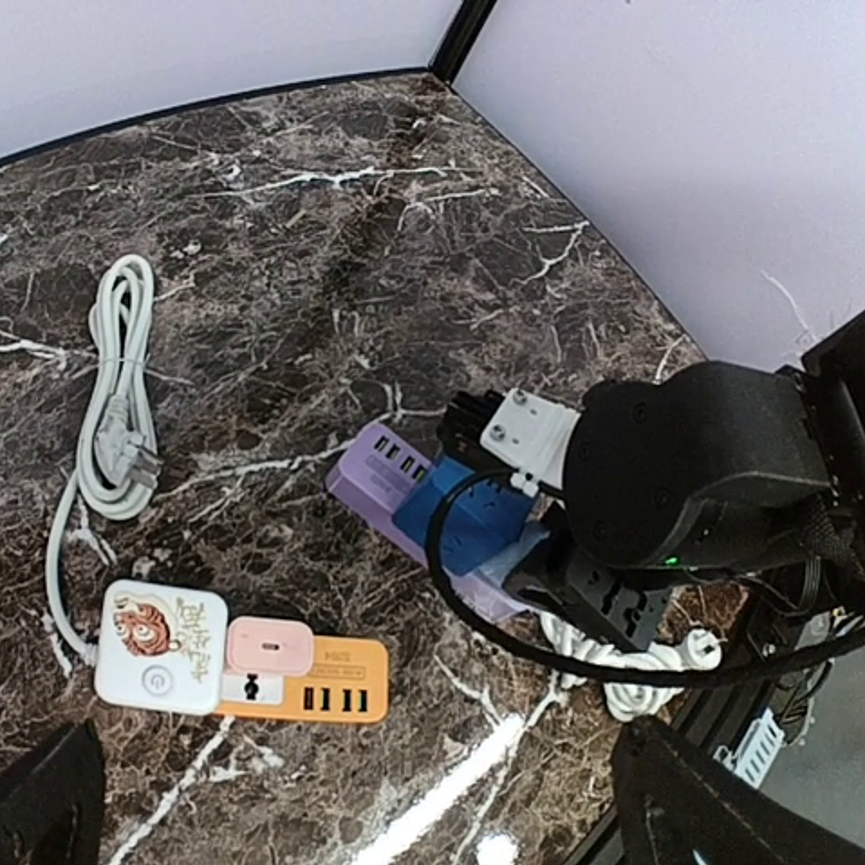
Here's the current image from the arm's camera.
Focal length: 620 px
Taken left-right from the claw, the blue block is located 7.3 cm to the right.
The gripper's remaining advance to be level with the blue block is 23.0 cm.
